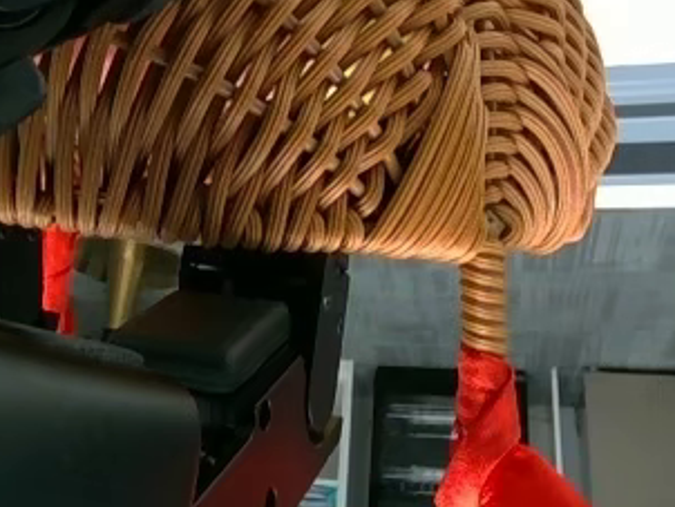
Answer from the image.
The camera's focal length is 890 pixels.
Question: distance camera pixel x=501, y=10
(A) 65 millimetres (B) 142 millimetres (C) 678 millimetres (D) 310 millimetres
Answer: (B)

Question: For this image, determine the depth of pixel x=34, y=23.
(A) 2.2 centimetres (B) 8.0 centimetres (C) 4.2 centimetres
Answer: (B)

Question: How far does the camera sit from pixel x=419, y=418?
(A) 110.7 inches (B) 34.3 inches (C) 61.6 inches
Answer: (A)

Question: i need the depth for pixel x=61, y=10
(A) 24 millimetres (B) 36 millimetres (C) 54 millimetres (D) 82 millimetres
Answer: (D)

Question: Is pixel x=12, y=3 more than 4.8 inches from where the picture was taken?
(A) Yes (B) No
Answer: (B)

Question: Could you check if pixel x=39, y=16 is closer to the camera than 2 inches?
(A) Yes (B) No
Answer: (B)

